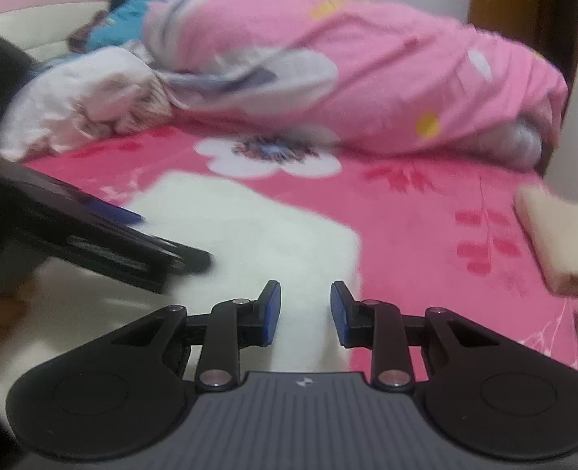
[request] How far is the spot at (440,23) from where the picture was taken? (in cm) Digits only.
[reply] 52.5
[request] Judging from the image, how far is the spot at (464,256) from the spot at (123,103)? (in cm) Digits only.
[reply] 60.4
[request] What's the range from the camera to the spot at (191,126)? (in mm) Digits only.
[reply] 573
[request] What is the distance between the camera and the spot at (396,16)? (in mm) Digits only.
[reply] 502
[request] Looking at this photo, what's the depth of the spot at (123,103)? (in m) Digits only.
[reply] 0.473
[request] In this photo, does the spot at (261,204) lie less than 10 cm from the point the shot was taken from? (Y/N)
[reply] N
